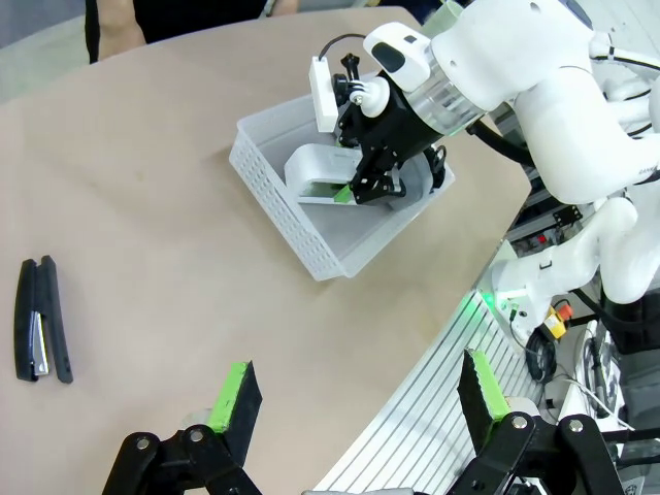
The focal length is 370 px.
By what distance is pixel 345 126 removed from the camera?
38.7 centimetres

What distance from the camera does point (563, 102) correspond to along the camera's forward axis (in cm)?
25.3

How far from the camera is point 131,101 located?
0.400m

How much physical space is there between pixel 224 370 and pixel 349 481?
33.8 centimetres

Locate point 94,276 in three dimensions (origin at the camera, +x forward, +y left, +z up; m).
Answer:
(0.331, 0.240, -0.024)

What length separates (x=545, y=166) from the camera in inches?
11.51

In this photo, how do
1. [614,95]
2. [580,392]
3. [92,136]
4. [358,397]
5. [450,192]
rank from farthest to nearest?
[614,95]
[580,392]
[450,192]
[358,397]
[92,136]

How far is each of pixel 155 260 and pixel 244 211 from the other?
12.4cm

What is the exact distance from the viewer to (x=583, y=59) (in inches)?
9.20

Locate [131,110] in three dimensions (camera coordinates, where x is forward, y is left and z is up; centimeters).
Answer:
(39.7, 24.5, 17.7)

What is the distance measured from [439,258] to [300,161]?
29.9 centimetres

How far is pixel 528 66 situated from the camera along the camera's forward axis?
24.5 cm

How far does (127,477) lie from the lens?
0.081 m

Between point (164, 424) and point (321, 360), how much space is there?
198 millimetres

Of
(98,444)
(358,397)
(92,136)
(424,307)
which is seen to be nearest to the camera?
(98,444)

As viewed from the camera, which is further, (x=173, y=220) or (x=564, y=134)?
(x=173, y=220)

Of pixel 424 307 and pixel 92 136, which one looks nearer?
pixel 92 136

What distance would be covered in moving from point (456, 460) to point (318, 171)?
650 mm

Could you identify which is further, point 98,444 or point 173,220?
point 173,220

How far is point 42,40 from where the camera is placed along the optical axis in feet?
3.686

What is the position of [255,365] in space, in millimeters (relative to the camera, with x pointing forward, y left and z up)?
(395, 82, -123)

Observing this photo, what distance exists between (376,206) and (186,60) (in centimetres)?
35.6

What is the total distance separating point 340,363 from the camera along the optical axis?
0.452 meters
